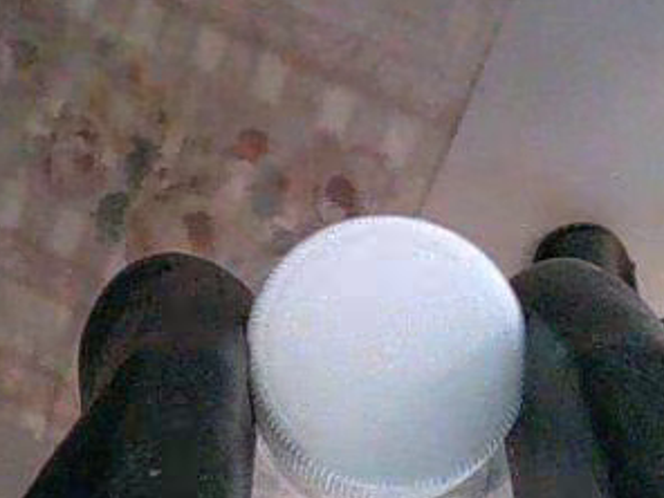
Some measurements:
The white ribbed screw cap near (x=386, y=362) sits 0.09 metres from the camera.
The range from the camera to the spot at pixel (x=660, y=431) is 0.07 metres.
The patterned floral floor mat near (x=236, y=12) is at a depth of 0.67 metres.
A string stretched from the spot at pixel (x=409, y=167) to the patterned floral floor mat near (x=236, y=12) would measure 0.17 metres.
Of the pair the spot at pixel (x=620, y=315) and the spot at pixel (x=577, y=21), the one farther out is the spot at pixel (x=577, y=21).
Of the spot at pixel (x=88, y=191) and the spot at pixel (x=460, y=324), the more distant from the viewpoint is the spot at pixel (x=88, y=191).
